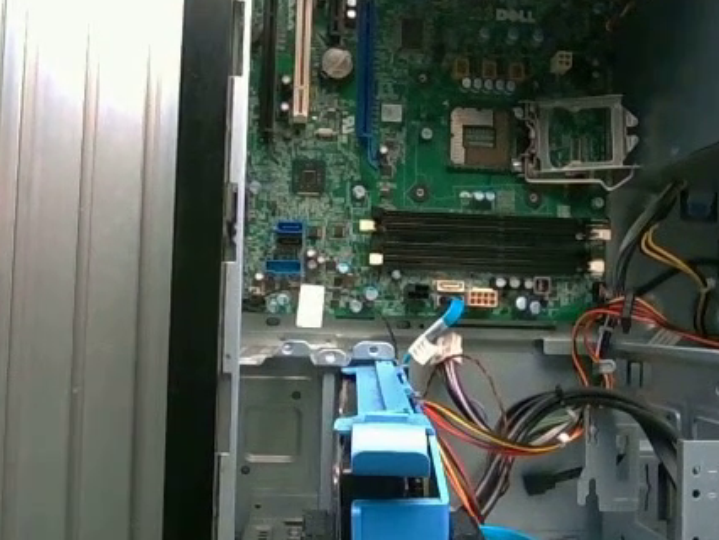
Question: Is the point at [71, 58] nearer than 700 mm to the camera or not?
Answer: Yes

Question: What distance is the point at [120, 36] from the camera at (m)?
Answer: Approximately 0.437 m.

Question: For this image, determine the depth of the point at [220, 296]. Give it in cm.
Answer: That's 26.0 cm.

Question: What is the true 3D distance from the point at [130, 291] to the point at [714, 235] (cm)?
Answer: 39.2 cm

